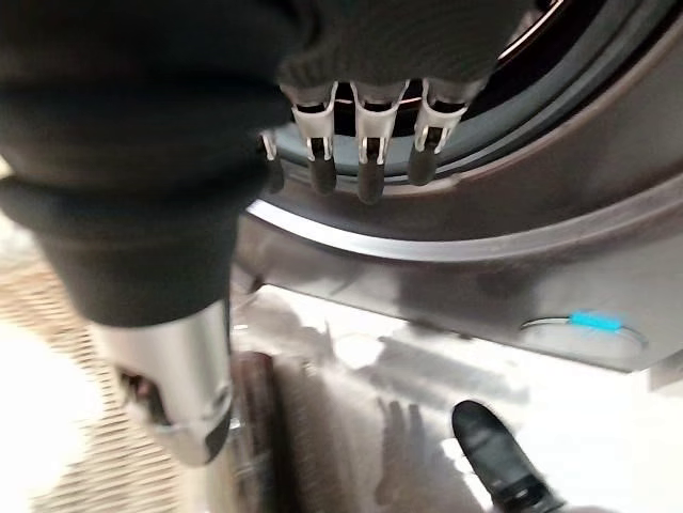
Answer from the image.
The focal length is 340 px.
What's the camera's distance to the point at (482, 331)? 50.8 cm
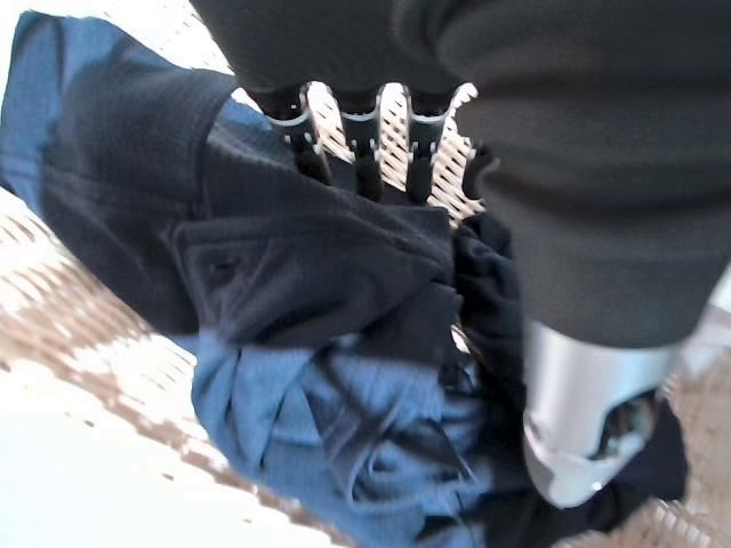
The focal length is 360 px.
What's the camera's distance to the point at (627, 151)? 4.6 cm
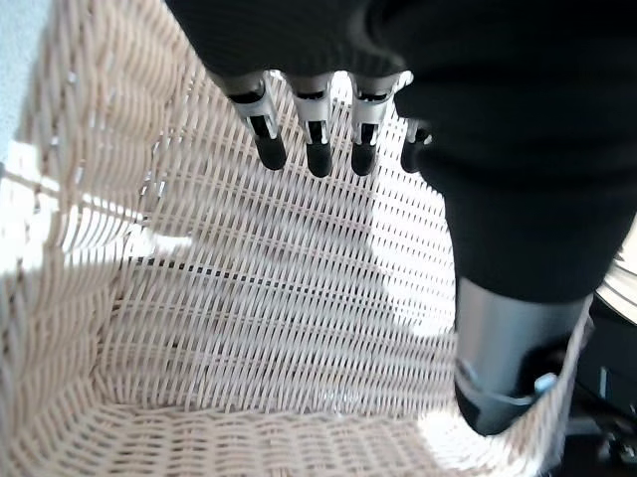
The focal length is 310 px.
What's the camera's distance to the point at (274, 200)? 19.4 cm
